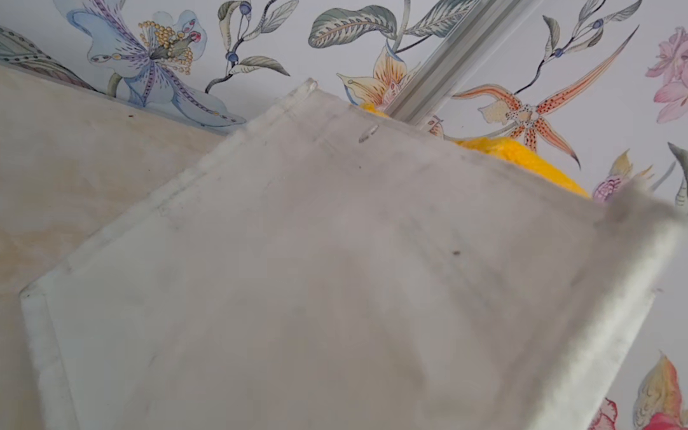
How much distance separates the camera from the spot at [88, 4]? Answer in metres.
0.447 m.
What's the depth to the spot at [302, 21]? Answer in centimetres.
49.6 cm.
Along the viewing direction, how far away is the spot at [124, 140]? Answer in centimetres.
47.8 cm.
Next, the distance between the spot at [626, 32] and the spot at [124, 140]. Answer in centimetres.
51.1 cm.
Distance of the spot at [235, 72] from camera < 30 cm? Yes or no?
No.
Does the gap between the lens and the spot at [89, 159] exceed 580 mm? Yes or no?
No.
